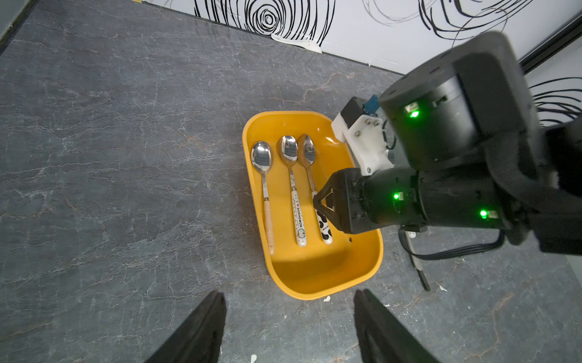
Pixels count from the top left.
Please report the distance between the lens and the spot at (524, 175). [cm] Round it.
12 cm
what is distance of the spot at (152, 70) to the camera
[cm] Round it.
36 cm
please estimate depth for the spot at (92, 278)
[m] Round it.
0.23 m
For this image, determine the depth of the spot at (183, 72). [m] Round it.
0.37 m
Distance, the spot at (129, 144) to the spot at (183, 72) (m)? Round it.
0.16 m
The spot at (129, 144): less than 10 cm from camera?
no
